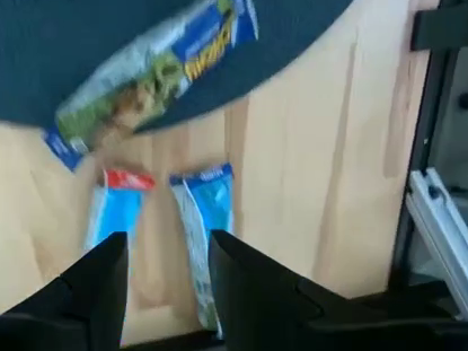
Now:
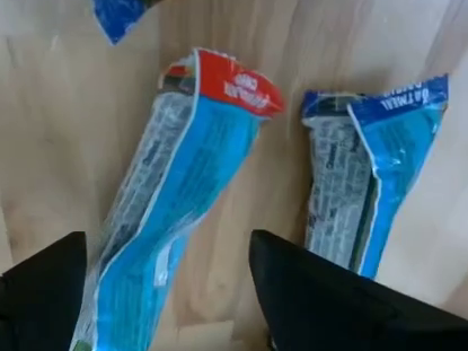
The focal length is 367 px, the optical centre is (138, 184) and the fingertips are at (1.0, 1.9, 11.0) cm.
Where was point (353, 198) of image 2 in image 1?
[196, 223]
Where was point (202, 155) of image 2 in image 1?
[115, 211]
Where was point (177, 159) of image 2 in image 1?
[102, 215]
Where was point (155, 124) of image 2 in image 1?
[95, 201]
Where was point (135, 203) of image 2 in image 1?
[90, 234]
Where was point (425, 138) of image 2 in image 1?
[224, 191]
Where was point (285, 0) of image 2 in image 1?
[147, 142]
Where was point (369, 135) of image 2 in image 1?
[194, 193]
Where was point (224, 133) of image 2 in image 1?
[124, 200]
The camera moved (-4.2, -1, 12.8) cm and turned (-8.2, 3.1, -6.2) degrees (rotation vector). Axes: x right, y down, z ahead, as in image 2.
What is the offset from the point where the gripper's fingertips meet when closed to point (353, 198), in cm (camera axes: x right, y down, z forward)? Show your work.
Match in image 1: (196, 223)
Lens distortion: small
Corrected for the turn = (196, 223) rotated by (8.2, -3.1, 6.2) degrees = (174, 175)
Shift in x = 174 - 353 = -179 px
Pixels from centre = 174 - 138 = 36 px
Depth = (focal length * move right - pixels from centre * move ahead) / shift = (367 * (-4.2) - 36 * 12.8) / (-179) = (-1541.4 - 460.8) / (-179) = -2002.2 / (-179) = 11.2 cm
Right of the camera = (x - centre x) * depth / focal length = (353 - 138) * 11.2 / 367 = 6.6 cm
Down from the camera = (y - centre y) * depth / focal length = (198 - 184) * 11.2 / 367 = 0.4 cm
Offset = (right, down, depth) - fingertips = (6.6, 0.4, 11.2) - (1.0, 1.9, 11.0) = (5.6, -1.5, 0.2) cm
Between the fingers? no
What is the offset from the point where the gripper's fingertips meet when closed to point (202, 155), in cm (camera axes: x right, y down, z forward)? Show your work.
Match in image 1: (115, 211)
Lens distortion: small
Corrected for the turn = (115, 211) rotated by (8.2, -3.1, 6.2) degrees = (95, 155)
Shift in x = 95 - 202 = -107 px
Pixels from centre = 95 - 138 = -43 px
Depth = (focal length * move right - pixels from centre * move ahead) / shift = (367 * (-4.2) - (-43) * 12.8) / (-107) = (-1541.4 - (-550.4)) / (-107) = -991 / (-107) = 9.3 cm
Right of the camera = (x - centre x) * depth / focal length = (202 - 138) * 9.3 / 367 = 1.6 cm
Down from the camera = (y - centre y) * depth / focal length = (155 - 184) * 9.3 / 367 = -0.7 cm
Offset = (right, down, depth) - fingertips = (1.6, -0.7, 9.3) - (1.0, 1.9, 11.0) = (0.6, -2.6, -1.7) cm
Between the fingers? no
